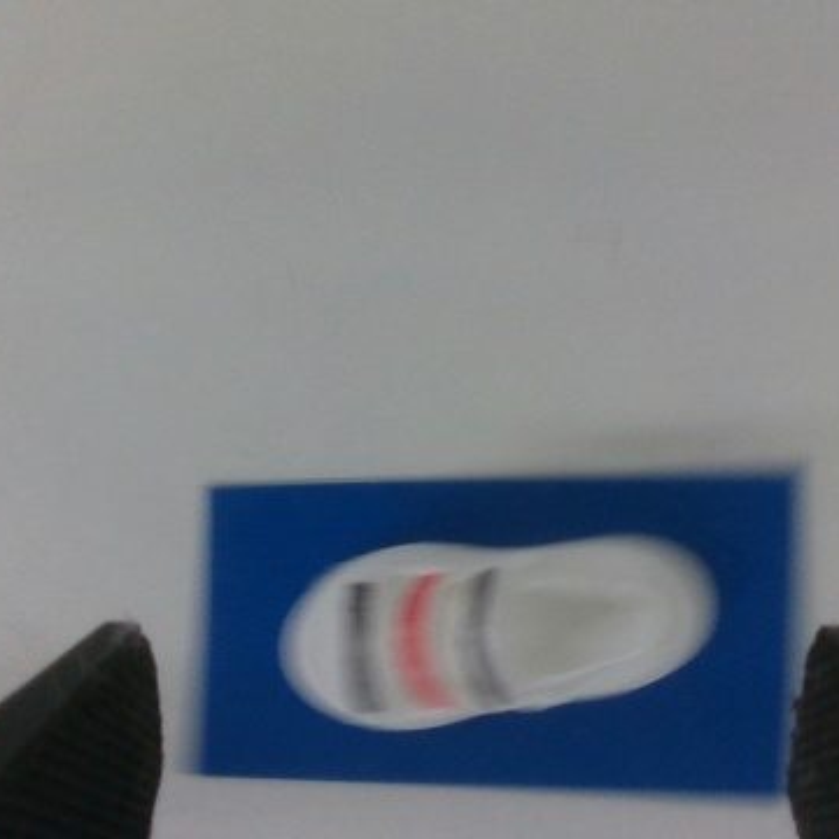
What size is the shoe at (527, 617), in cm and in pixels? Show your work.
Physical size ≈ 13.8 cm
Opposite edges: (283, 657), (711, 588)
Size in the image = √((711 − 283)² + (657 − 588)²) = 434 px
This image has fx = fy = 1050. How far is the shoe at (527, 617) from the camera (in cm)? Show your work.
Depth = focal length × physical size ÷ size in the image = 1050 × 13.8 ÷ 434 = 33.4 cm
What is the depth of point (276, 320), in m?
0.361
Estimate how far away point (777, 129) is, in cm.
33.5
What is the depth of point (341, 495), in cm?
34.9
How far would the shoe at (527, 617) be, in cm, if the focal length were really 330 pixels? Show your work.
Depth = focal length × physical size ÷ size in the image = 330 × 13.8 ÷ 434 = 10.5 cm
